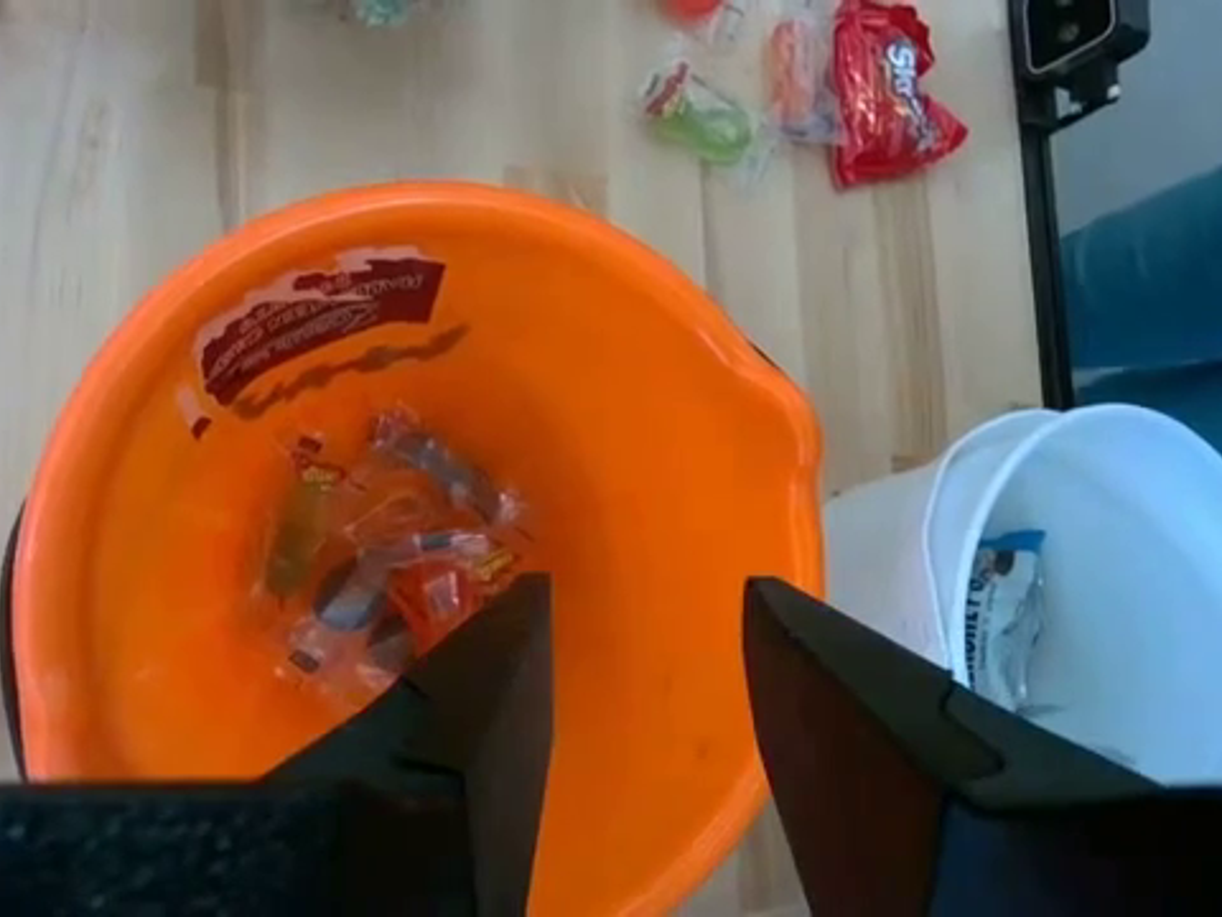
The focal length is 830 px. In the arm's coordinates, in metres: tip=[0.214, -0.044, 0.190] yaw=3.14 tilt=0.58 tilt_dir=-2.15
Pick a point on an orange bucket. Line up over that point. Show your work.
Orange bucket: pixel (454, 301)
Spot straight below the gripper: (448, 591)
Offset right in the picture ≈ -0.008 m
Offset up in the picture ≈ 0.075 m
Picture right, in the arm's axes = (cos(yaw), sin(yaw)) = (cos(3.14), sin(3.14)) = (-1.000, 0.002)
Picture up, in the arm's axes = (-sin(yaw), cos(yaw)) = (-0.002, -1.000)
Move = offset right × picture right + offset up × picture up = -0.008 × (-1.000, 0.002) + 0.075 × (-0.002, -1.000) = (0.008, -0.075) m
New position = tip + move = (0.214, -0.044) + (0.008, -0.075) = (0.222, -0.119) m
Distance to move = √(0.008² + (-0.075)²) = 0.075 m
Already lined up (within 0.02 m)? 0.075 ≥ 0.02, so no
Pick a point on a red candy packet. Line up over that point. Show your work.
Red candy packet: pixel (902, 128)
Spot straight below the gripper: (448, 591)
Offset right in the picture ≈ 0.209 m
Offset up in the picture ≈ 0.204 m
Picture right, in the arm's axes = (cos(yaw), sin(yaw)) = (cos(3.14), sin(3.14)) = (-1.000, 0.002)
Picture up, in the arm's axes = (-sin(yaw), cos(yaw)) = (-0.002, -1.000)
Move = offset right × picture right + offset up × picture up = 0.209 × (-1.000, 0.002) + 0.204 × (-0.002, -1.000) = (-0.209, -0.204) m
New position = tip + move = (0.214, -0.044) + (-0.209, -0.204) = (0.005, -0.248) m
Distance to move = √((-0.209)² + (-0.204)²) = 0.292 m
Already lined up (within 0.02 m)? 0.292 ≥ 0.02, so no
